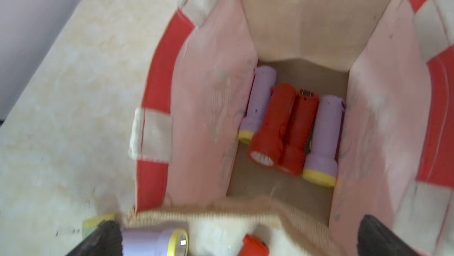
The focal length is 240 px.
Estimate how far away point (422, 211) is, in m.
0.146
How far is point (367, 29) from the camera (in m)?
0.282
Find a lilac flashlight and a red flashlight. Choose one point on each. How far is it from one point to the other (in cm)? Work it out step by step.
Lilac flashlight: at (319, 165), depth: about 33.9 cm
Red flashlight: at (266, 146), depth: about 33.0 cm
Offset across the image: about 7.9 cm
Depth offset = 33.9 - 33.0 = 0.9 cm
Straight-line distance = sqrt(offset across the image^2 + depth offset^2) = sqrt(7.9^2 + 0.9^2) = 8.0 cm
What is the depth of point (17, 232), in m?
0.437
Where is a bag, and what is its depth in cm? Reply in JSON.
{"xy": [353, 27], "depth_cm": 28.0}
